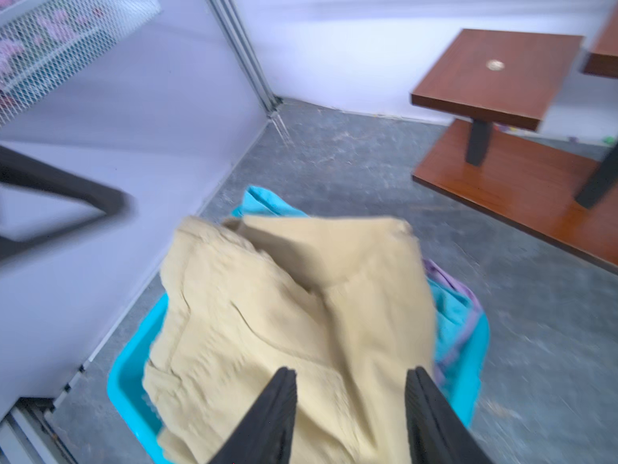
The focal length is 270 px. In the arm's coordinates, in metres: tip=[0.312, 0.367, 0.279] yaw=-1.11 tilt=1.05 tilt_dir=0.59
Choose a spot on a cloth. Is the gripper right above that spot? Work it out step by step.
Cloth: pixel (307, 294)
Spot straight below the gripper: (388, 407)
Gap right in the image ≈ -0.064 m
Gap up in the image ≈ 0.081 m
Image right, in the arm's axes = (cos(yaw), sin(yaw)) = (cos(-1.11), sin(-1.11)) = (0.445, -0.896)
Image up, in the arm's axes = (-sin(yaw), cos(yaw)) = (0.896, 0.445)
Move = gap right × image right + gap up × image up = -0.064 × (0.445, -0.896) + 0.081 × (0.896, 0.445) = (0.044, 0.093) m
Goal = tip + move = (0.312, 0.367) + (0.044, 0.093) = (0.356, 0.460) m
Distance to move = √(0.044² + 0.093²) = 0.103 m
Lined up (within 0.02 m)? 0.103 ≥ 0.02, so no
